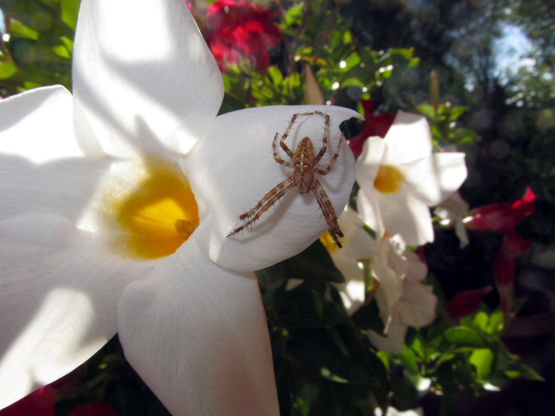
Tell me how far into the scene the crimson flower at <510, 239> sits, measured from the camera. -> 23.2 centimeters
